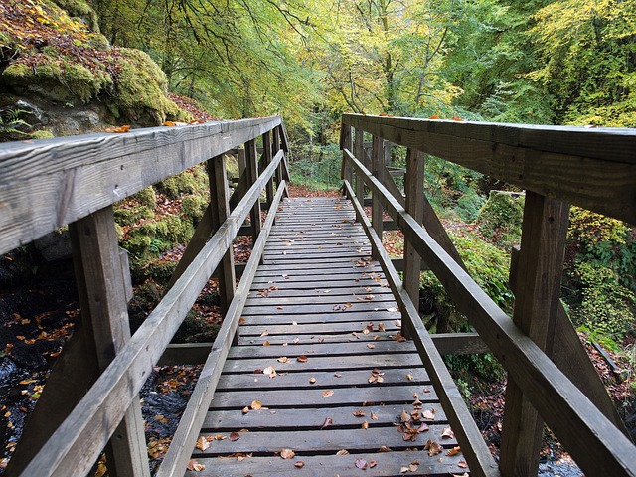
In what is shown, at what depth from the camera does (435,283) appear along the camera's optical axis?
20.9ft

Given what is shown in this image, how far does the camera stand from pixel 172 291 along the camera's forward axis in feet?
6.00

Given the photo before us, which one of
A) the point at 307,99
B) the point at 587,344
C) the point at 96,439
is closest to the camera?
the point at 96,439

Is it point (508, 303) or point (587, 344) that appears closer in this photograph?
point (508, 303)

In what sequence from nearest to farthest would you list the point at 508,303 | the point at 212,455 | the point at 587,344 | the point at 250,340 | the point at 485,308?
the point at 485,308
the point at 212,455
the point at 250,340
the point at 508,303
the point at 587,344

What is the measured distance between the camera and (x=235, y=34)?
9625 millimetres

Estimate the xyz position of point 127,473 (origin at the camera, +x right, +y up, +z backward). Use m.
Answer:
(-0.60, -0.74, -1.37)

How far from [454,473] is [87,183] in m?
2.09

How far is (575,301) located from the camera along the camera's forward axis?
11430 mm

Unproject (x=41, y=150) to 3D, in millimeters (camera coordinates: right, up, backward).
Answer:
(-560, 178, -873)

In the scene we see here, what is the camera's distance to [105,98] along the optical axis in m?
7.04

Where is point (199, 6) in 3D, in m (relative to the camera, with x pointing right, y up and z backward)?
(-2.54, 4.96, -9.22)

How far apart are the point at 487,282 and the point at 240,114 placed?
900 centimetres

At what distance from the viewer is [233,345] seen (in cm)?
338

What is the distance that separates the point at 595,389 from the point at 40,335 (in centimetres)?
578

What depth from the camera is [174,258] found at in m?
6.46

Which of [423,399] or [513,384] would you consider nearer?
[513,384]

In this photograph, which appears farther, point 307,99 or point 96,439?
point 307,99

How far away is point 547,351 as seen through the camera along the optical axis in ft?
4.83

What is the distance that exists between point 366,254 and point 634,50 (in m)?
11.3

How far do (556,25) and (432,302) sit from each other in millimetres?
10002

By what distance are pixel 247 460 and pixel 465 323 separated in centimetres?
498

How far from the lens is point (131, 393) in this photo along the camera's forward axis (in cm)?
127
